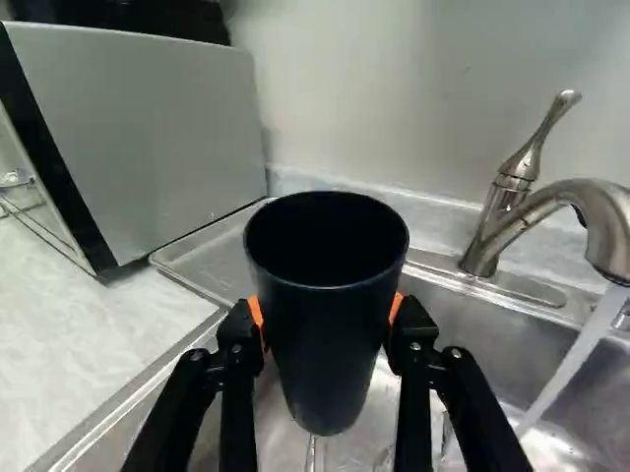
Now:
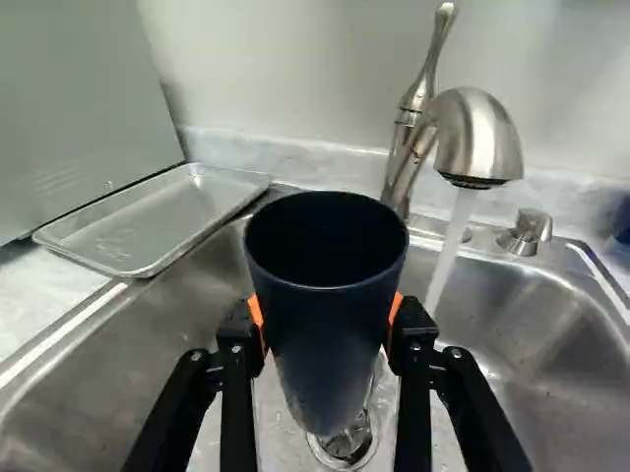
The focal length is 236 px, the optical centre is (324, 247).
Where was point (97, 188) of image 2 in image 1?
[202, 218]
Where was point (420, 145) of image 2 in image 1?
[533, 213]
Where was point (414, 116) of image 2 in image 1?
[517, 182]
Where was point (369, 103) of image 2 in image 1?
[456, 159]
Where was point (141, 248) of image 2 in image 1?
[240, 278]
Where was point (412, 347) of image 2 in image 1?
on the gripper
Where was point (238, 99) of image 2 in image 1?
[325, 146]
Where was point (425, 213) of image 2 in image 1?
[509, 270]
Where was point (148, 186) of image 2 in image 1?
[238, 217]
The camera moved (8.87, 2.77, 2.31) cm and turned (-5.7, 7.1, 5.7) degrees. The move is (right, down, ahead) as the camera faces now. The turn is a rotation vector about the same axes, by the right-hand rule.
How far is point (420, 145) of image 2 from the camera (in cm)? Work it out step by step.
Same point in image 1: (533, 213)
Lens distortion: small
Without the rotation = (533, 213) rotated by (5.7, -7.1, -5.7) degrees = (485, 175)
Disparity in x = 485 - 420 = 65 px
Pixels from centre = 485 - 324 = 161 px
Depth = (focal length * move right - pixels from centre * move ahead) / disparity = (236 * 8.87 - 161 * 2.31) / 65 = (2093.32 - 371.91) / 65 = 1721.41 / 65 = 26.5 cm
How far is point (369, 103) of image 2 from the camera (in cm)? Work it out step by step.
Same point in image 1: (456, 159)
Lens distortion: small
Without the rotation = (456, 159) rotated by (5.7, -7.1, -5.7) degrees = (415, 126)
Disparity in x = 415 - 369 = 46 px
Pixels from centre = 415 - 324 = 91 px
Depth = (focal length * move right - pixels from centre * move ahead) / disparity = (236 * 8.87 - 91 * 2.31) / 46 = (2093.32 - 210.21) / 46 = 1883.11 / 46 = 40.9 cm
